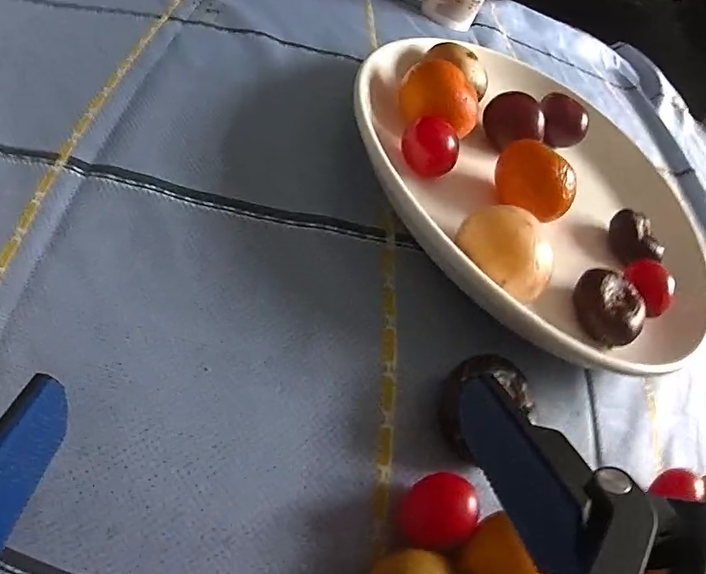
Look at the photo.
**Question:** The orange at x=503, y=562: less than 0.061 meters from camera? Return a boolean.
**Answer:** false

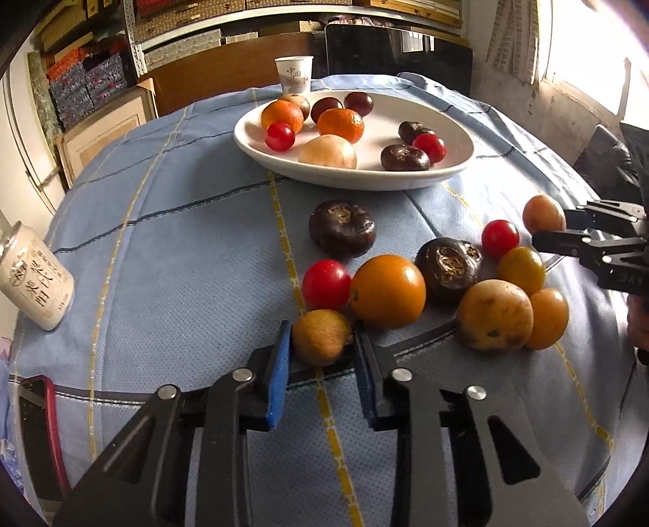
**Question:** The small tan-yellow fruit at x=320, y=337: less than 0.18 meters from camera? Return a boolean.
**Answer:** true

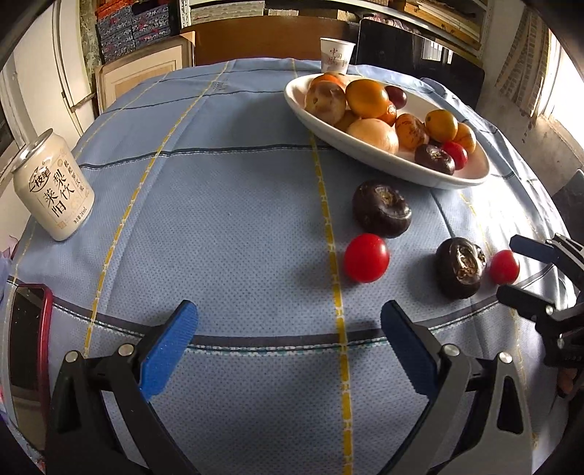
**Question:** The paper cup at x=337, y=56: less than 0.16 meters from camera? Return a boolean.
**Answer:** false

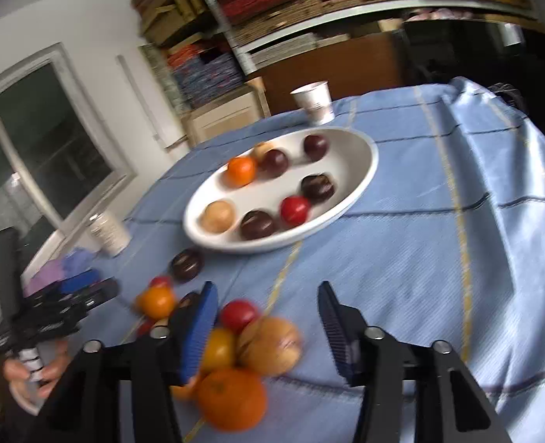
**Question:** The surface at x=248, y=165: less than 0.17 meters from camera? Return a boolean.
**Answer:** false

